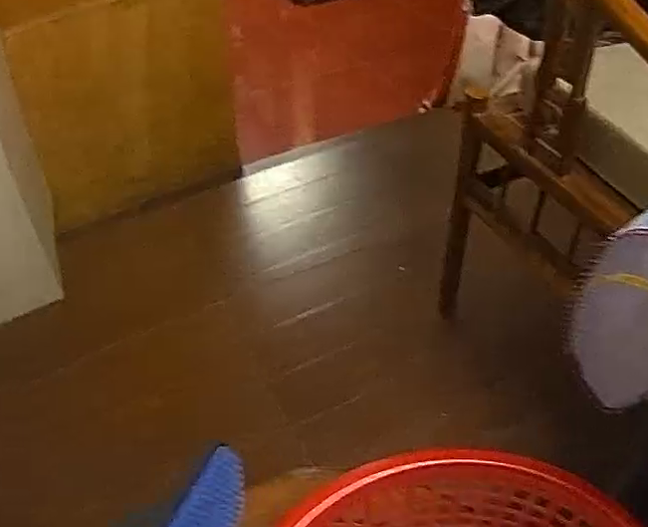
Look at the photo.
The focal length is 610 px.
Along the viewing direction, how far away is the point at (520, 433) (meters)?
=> 0.91 metres
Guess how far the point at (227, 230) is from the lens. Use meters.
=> 1.36 metres
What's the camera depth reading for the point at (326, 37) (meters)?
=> 2.41 metres
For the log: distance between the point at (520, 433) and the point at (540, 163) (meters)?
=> 0.44 metres
